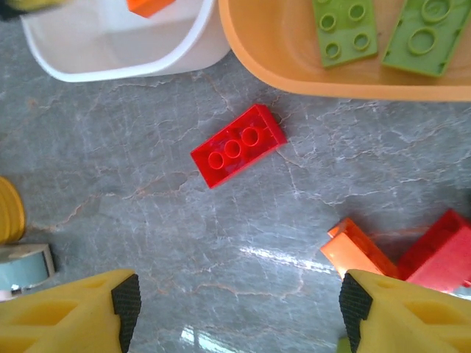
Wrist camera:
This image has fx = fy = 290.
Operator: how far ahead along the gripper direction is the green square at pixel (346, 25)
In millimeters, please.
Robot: 118 millimeters.
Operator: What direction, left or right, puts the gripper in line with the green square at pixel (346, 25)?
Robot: Right.
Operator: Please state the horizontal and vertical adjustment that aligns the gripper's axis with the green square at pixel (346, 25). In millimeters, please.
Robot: Right by 62 millimeters, up by 78 millimeters.
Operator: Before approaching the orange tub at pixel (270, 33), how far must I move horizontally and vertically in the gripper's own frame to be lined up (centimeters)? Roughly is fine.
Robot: Right by 2 centimeters, up by 7 centimeters.
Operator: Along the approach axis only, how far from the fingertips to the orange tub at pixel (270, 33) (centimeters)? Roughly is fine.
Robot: 13 centimeters.
